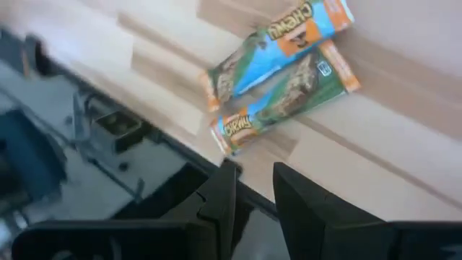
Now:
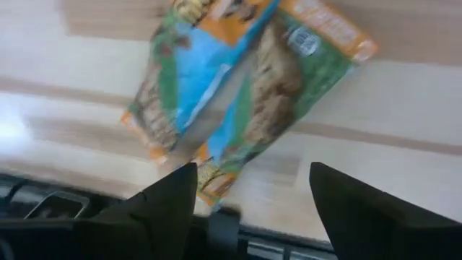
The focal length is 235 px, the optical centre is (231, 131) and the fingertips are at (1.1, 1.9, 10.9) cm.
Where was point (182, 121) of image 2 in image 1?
[239, 89]
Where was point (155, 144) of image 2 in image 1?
[214, 97]
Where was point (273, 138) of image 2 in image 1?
[288, 116]
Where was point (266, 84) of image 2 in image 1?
[296, 83]
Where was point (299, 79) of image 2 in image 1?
[315, 86]
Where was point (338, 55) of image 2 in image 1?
[339, 82]
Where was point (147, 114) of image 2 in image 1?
[222, 76]
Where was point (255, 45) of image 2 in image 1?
[298, 61]
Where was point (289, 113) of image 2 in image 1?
[301, 104]
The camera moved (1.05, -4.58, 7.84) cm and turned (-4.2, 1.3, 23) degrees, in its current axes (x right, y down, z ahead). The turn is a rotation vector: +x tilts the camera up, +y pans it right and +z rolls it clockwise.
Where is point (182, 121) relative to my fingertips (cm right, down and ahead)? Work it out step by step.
Match in image 1: (239, 89)
Lens distortion: small
With the camera's turn undone = (239, 89) rotated by (4.2, -1.3, -23) degrees = (213, 73)
Disparity in y = 73 - 121 = -48 px
Pixels from centre = 73 - 131 = -58 px
Depth = (focal length × move down - pixels from centre × move ahead) / disparity = (235 × (-4.58) - (-58) × 7.84) / (-48) = (-1076.3 - (-454.72)) / (-48) = -621.58 / (-48) = 12.9 cm
Right of the camera = (x - centre x) × depth / focal length = (182 - 231) × 12.9 / 235 = -2.7 cm
Down from the camera = (y - centre y) × depth / focal length = (121 - 131) × 12.9 / 235 = -0.5 cm
From the fingertips = (right, down, depth) - fingertips = (-2.7, -0.5, 12.9) - (1.1, 1.9, 10.9) = (-3.8, -2.4, 2.0) cm
Would the fingertips close on that exact spot? no
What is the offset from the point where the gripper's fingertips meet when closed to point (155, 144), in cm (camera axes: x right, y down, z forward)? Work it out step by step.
Match in image 1: (214, 97)
Lens distortion: small
With the camera's turn undone = (214, 97) rotated by (4.2, -1.3, -23) degrees = (193, 90)
Disparity in y = 90 - 144 = -54 px
Pixels from centre = 90 - 131 = -41 px
Depth = (focal length × move down - pixels from centre × move ahead) / disparity = (235 × (-4.58) - (-41) × 7.84) / (-54) = (-1076.3 - (-321.44)) / (-54) = -754.86 / (-54) = 14.0 cm
Right of the camera = (x - centre x) × depth / focal length = (155 - 231) × 14.0 / 235 = -4.5 cm
Down from the camera = (y - centre y) × depth / focal length = (144 - 131) × 14.0 / 235 = 0.8 cm
From the fingertips = (right, down, depth) - fingertips = (-4.5, 0.8, 14.0) - (1.1, 1.9, 10.9) = (-5.6, -1.1, 3.1) cm
Would the fingertips close on that exact spot? no
